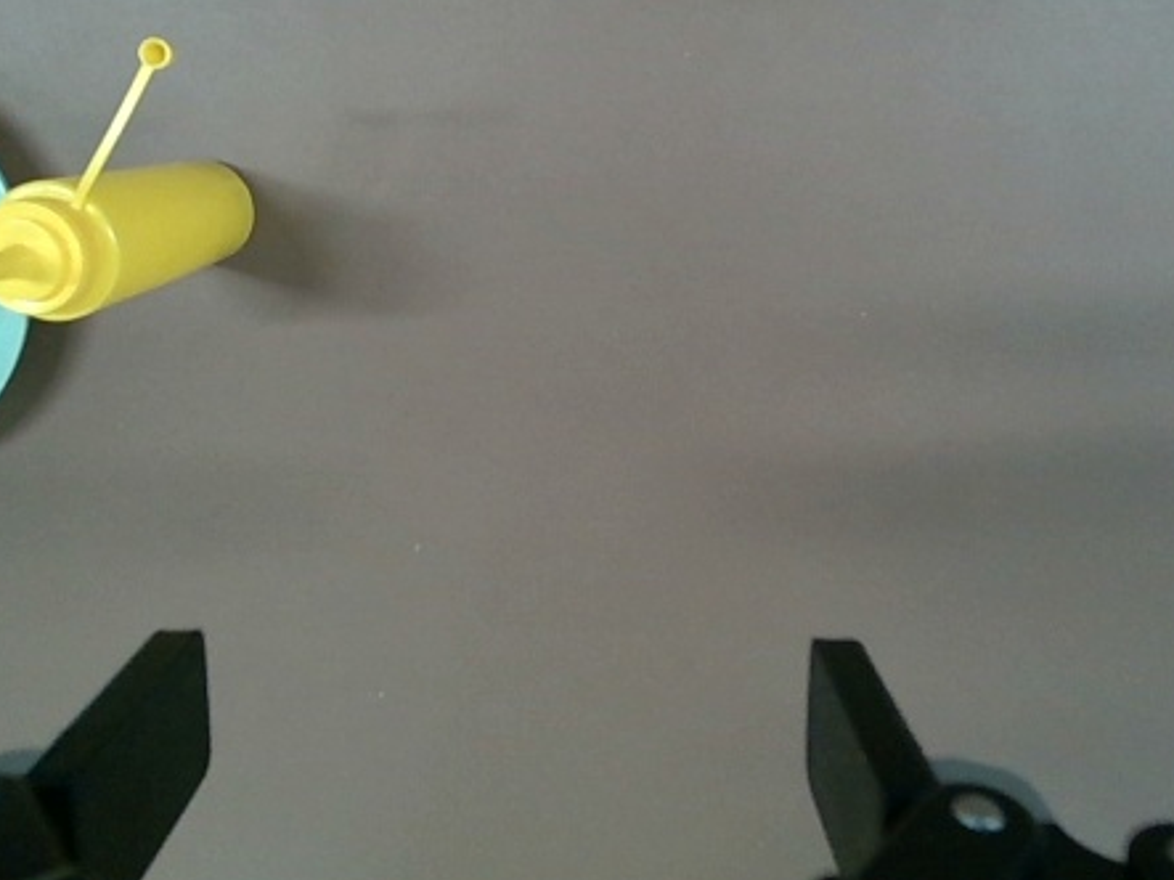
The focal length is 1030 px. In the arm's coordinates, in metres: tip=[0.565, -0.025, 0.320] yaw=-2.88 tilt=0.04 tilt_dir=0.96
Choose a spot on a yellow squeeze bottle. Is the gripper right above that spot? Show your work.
Yellow squeeze bottle: pixel (67, 245)
Going straight down, the gripper lands at: (577, 316)
Error right in the image ≈ -0.161 m
Error up in the image ≈ 0.051 m
Image right, in the arm's axes = (cos(yaw), sin(yaw)) = (cos(-2.88), sin(-2.88)) = (-0.966, -0.259)
Image up, in the arm's axes = (-sin(yaw), cos(yaw)) = (0.259, -0.966)
Move = error right × image right + error up × image up = -0.161 × (-0.966, -0.259) + 0.051 × (0.259, -0.966) = (0.169, -0.008) m
New position = tip + move = (0.565, -0.025) + (0.169, -0.008) = (0.734, -0.033) m
Distance to move = √(0.169² + (-0.008)²) = 0.169 m
Lined up (within 0.02 m)? 0.169 ≥ 0.02, so no
